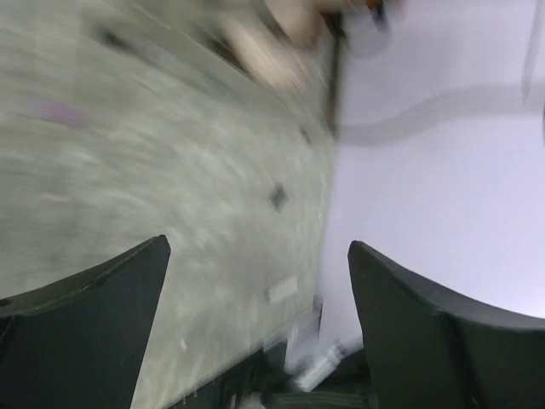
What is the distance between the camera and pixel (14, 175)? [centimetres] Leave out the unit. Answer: 23.2
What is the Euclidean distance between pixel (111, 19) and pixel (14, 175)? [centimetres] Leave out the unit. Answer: 14.6
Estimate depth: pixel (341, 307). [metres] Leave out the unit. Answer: 0.807
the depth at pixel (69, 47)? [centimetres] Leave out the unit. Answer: 24.9
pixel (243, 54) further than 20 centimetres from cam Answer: Yes
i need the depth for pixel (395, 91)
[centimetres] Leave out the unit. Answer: 72.9
